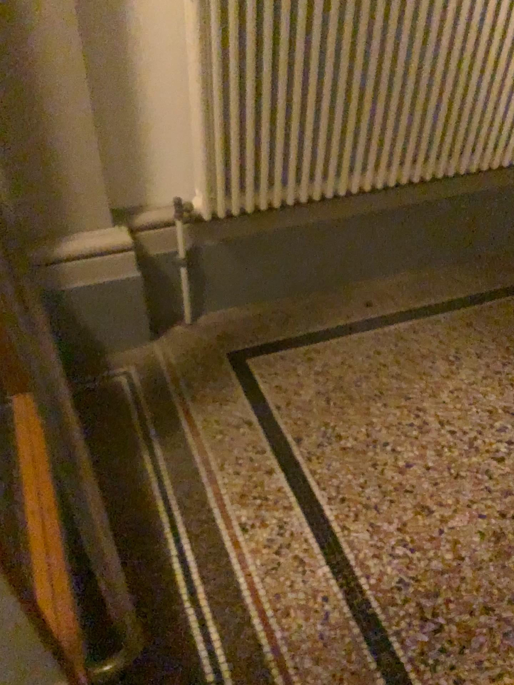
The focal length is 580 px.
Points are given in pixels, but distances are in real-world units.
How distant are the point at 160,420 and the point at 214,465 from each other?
23 cm

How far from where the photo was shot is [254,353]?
193 centimetres

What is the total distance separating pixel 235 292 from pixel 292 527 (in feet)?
2.96

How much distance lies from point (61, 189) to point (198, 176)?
42 cm

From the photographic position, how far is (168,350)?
6.35 feet

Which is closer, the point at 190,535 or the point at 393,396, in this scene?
the point at 190,535

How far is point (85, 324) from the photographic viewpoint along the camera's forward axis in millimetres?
1808

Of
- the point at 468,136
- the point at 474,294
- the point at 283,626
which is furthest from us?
the point at 474,294

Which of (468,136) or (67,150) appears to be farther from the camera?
(468,136)

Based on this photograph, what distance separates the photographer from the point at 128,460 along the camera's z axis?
1594mm

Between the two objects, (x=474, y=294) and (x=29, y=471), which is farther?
(x=474, y=294)

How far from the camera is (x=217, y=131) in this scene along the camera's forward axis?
161 cm

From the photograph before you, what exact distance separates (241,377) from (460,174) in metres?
1.06

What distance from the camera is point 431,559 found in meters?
1.39

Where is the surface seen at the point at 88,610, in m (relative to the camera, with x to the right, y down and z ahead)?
(-0.30, 0.50, 1.04)

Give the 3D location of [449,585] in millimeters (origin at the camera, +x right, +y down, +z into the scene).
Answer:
(454, 588, 1349)

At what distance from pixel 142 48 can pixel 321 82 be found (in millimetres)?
497

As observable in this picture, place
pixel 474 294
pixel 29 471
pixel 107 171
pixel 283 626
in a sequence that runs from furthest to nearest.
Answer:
pixel 474 294
pixel 107 171
pixel 283 626
pixel 29 471

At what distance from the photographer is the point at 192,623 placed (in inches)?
50.1

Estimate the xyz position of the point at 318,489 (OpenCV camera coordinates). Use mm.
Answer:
(168, 413, 1539)

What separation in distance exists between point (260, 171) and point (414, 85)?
1.74ft

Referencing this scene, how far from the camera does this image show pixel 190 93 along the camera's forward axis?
1.63 meters

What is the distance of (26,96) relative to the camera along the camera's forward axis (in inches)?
54.4
